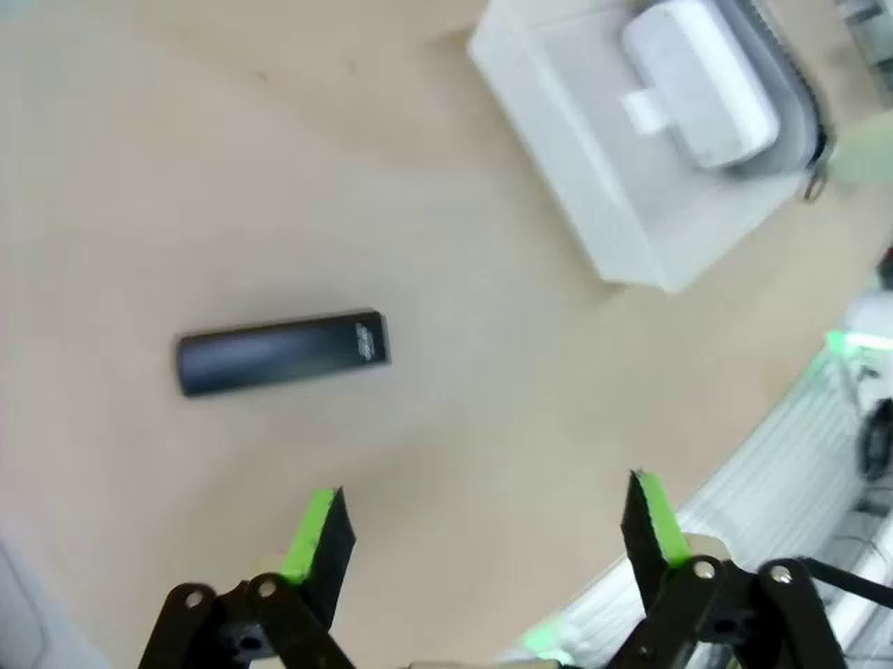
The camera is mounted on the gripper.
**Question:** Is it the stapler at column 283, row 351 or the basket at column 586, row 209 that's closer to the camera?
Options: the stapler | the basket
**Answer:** the stapler

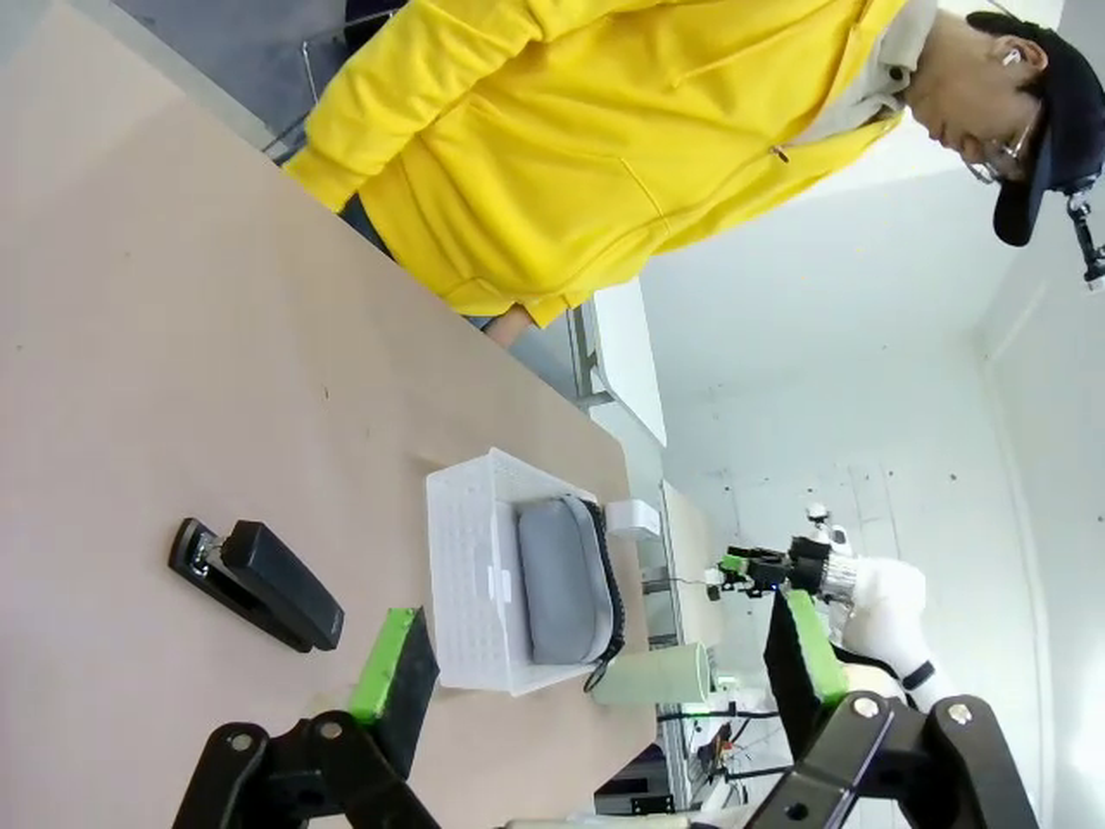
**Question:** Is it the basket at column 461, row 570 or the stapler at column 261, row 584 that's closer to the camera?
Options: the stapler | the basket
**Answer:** the stapler

